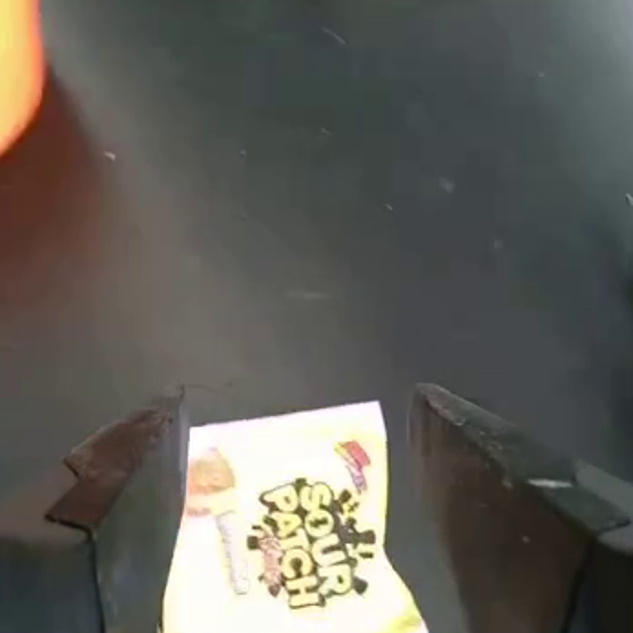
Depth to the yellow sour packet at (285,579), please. 19.0 centimeters
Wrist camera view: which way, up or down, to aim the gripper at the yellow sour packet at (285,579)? Down
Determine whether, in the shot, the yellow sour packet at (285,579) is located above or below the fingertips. Below
